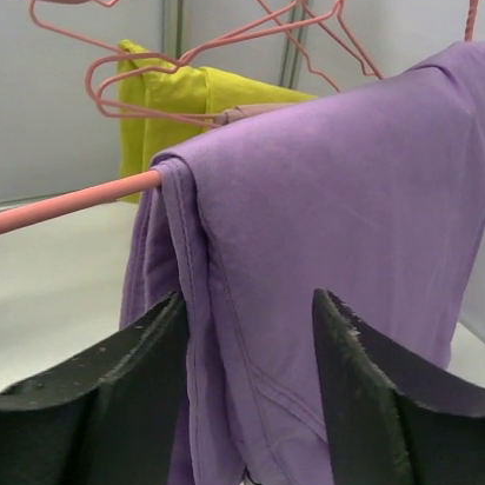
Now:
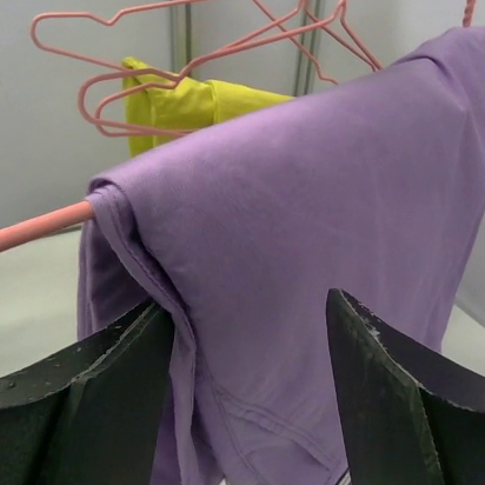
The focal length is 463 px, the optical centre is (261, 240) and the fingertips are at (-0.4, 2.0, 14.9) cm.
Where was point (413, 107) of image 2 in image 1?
[426, 108]
